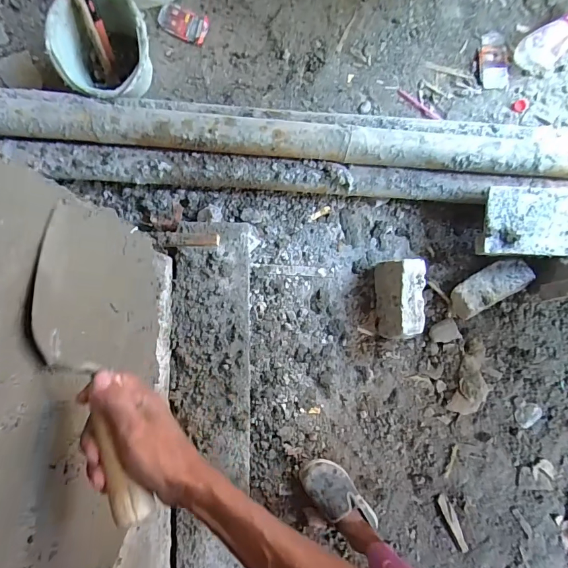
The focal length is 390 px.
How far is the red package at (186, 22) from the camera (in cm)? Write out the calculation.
Endpoints: (158, 13), (207, 33)
Real span ≈ 14.5 cm
Span in the image = sqrt((207 - 158)^2 + (33 - 13)^2) = 53 px
Depth = focal length * real span / span in the image = 390 * 14.5 / 53 = 106.7 cm
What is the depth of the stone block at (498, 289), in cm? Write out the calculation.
Endpoints: (451, 309), (528, 266)
Real span ≈ 22.8 cm
Span in the image = sqrt((528 - 451)^2 + (309 - 266)^2) = 88 px
Depth = focal length * real span / span in the image = 390 * 22.8 / 88 = 101.0 cm
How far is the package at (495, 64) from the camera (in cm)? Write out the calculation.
Endpoints: (492, 32), (493, 89)
Real span ≈ 16.9 cm
Span in the image = sqrt((493 - 492)^2 + (89 - 32)^2) = 57 px
Depth = focal length * real span / span in the image = 390 * 16.9 / 57 = 115.6 cm
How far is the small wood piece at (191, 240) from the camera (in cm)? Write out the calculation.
Endpoints: (164, 240), (219, 239)
Real span ≈ 10.6 cm
Span in the image = sqrt((219 - 164)^2 + (240 - 239)^2) = 55 px
Depth = focal length * real span / span in the image = 390 * 10.6 / 55 = 75.2 cm
